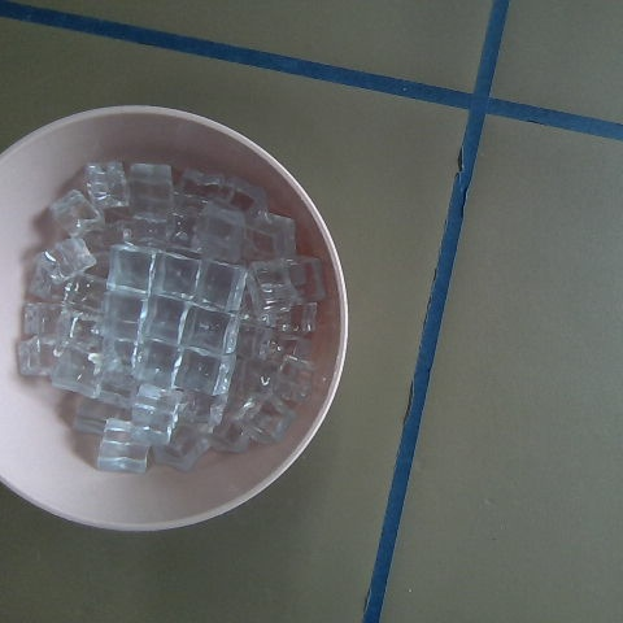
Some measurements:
**Question:** Let me check the distance from the large pink bowl at [29, 447] to the ice at [75, 214]. In centimetres, please.
**Answer:** approx. 12.6 cm

**Question:** i need the depth for the large pink bowl
In centimetres, please.
**Answer:** approx. 31.4 cm

**Question:** Can I get the width of the ice at [75, 214] (centimetres)?
**Answer:** approx. 2.3 cm

**Question:** Camera-to-ice at [75, 214] range (centimetres)?
**Answer:** approx. 32.9 cm

